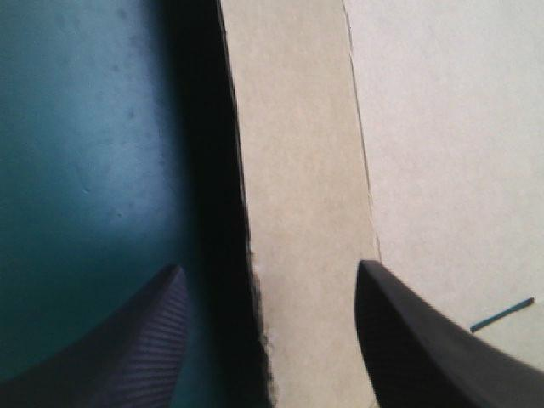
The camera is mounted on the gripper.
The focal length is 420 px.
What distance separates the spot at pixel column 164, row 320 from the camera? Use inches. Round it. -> That's 4 in.
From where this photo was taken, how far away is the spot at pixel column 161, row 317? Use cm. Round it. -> Roughly 9 cm from the viewpoint.
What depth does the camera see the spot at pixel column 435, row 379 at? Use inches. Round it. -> Around 3 in.
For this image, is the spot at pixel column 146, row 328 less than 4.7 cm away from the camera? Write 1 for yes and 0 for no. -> 0
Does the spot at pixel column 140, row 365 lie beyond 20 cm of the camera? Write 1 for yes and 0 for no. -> 0
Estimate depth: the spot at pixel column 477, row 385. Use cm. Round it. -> It's roughly 6 cm from the lens.
